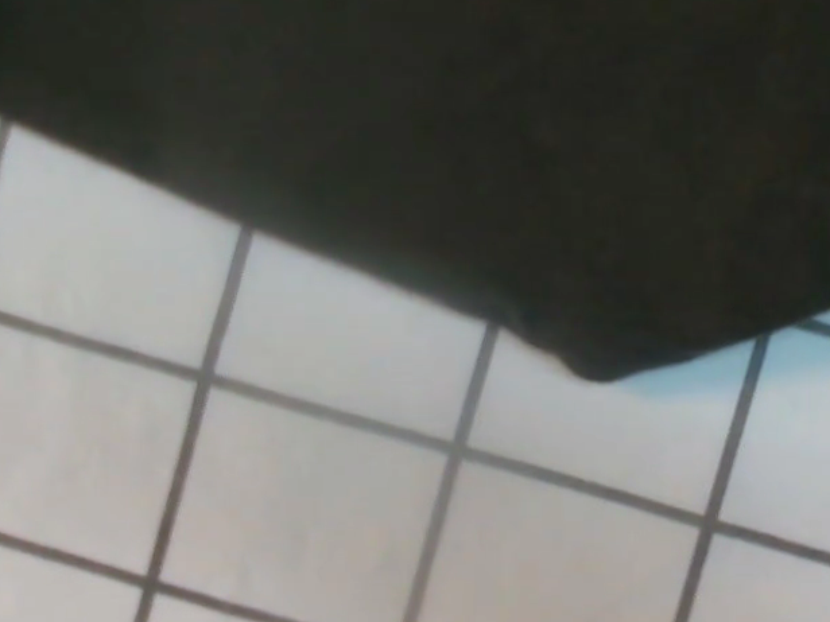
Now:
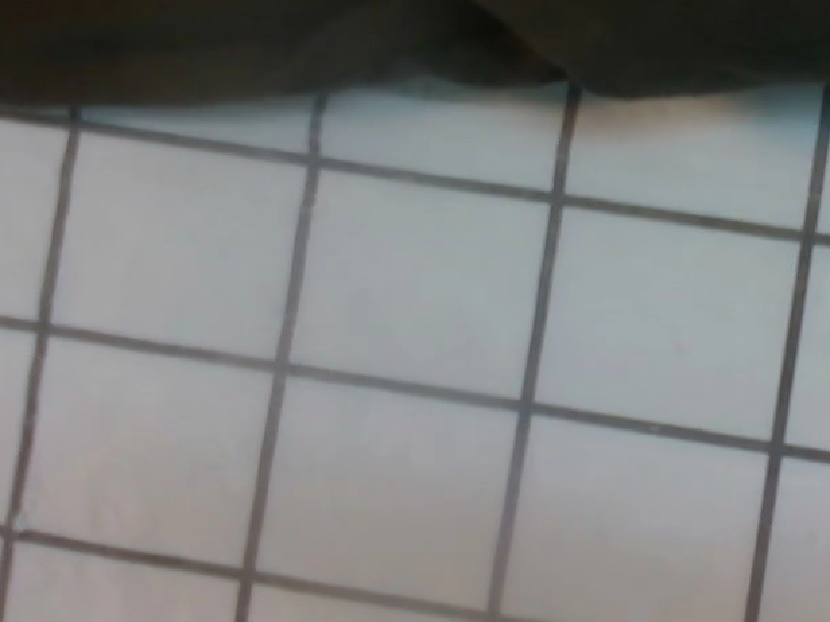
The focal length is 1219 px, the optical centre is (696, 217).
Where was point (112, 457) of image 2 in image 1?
[72, 240]
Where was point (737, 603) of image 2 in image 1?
[708, 464]
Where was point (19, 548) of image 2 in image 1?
out of view
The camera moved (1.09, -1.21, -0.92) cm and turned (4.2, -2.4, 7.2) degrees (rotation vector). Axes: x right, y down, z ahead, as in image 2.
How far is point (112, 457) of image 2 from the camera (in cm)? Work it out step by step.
Same point in image 1: (72, 240)
Lens distortion: small
Without the rotation = (72, 240) rotated by (-4.2, 2.4, -7.2) degrees = (145, 402)
Parallax in y = 402 - 457 = -55 px
Pixels from centre = 402 - 217 = 185 px
Depth = (focal length * move down - pixels from centre * move ahead) / parallax = (1219 * (-1.21) - 185 * (-0.92)) / (-55) = (-1474.99 - (-170.2)) / (-55) = -1304.79 / (-55) = 23.7 cm
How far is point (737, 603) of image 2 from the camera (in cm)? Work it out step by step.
Same point in image 1: (708, 464)
Lens distortion: small
Without the rotation = (708, 464) rotated by (-4.2, 2.4, -7.2) degrees = (797, 552)
Parallax in x = 797 - 737 = 60 px
Pixels from centre = 797 - 696 = 101 px
Depth = (focal length * move right - pixels from centre * move ahead) / parallax = (1219 * 1.09 - 101 * (-0.92)) / 60 = (1328.71 - (-92.92)) / 60 = 1421.63 / 60 = 23.7 cm
